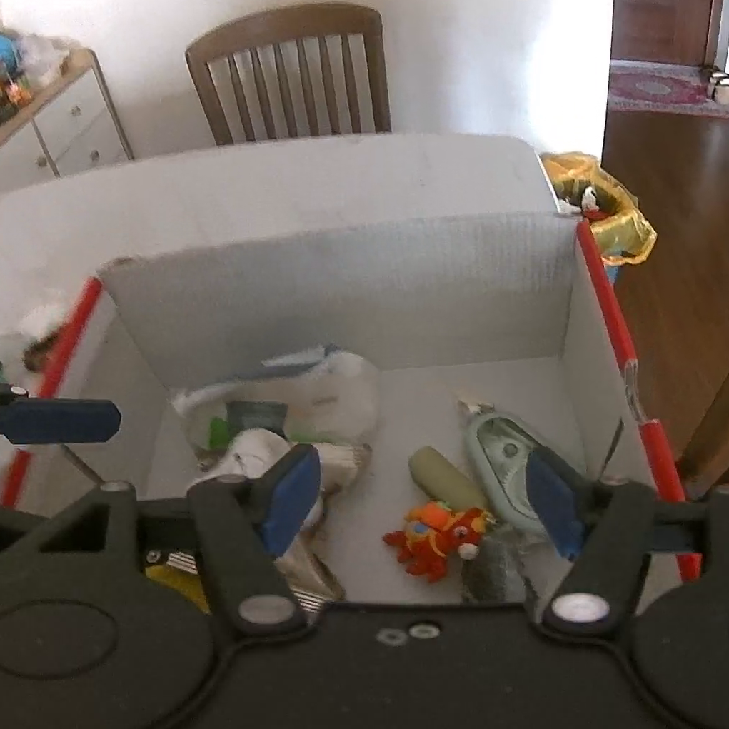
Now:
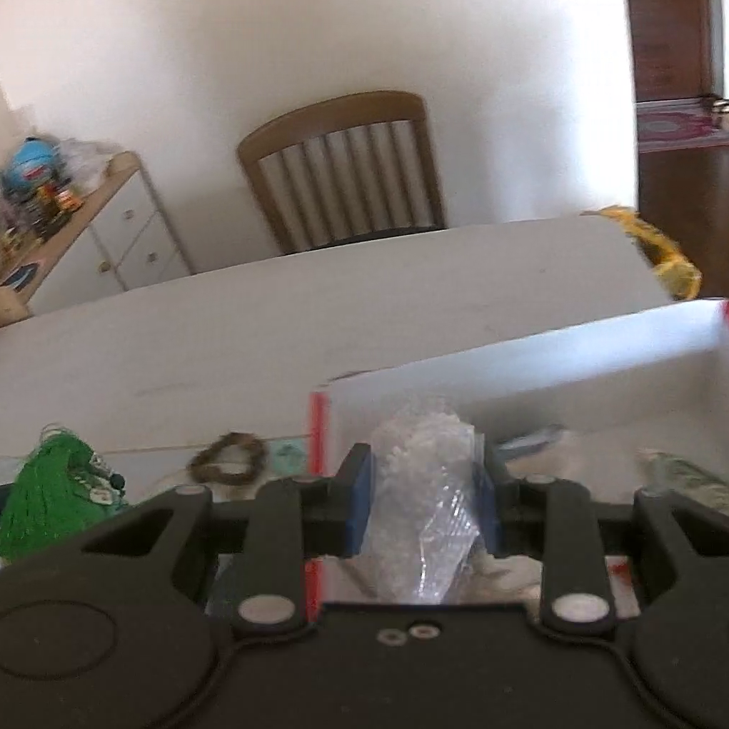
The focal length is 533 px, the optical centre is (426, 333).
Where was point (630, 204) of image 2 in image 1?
[596, 153]
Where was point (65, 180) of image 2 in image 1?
[18, 74]
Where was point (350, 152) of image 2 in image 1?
[302, 63]
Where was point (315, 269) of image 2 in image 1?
[202, 167]
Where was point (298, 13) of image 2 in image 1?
out of view
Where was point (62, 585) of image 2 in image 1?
on the gripper
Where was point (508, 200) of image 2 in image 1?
[463, 130]
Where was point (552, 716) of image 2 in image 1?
on the gripper
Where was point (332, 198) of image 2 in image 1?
[279, 108]
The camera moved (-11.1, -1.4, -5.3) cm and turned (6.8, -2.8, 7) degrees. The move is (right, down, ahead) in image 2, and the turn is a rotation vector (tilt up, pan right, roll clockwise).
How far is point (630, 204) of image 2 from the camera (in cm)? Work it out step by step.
Same point in image 1: (596, 153)
Lens distortion: too large to triangulate
Depth by eye ≈ 136.5 cm
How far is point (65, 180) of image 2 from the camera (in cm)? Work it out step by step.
Same point in image 1: (18, 74)
Lens distortion: too large to triangulate
Depth by eye ≈ 103.7 cm
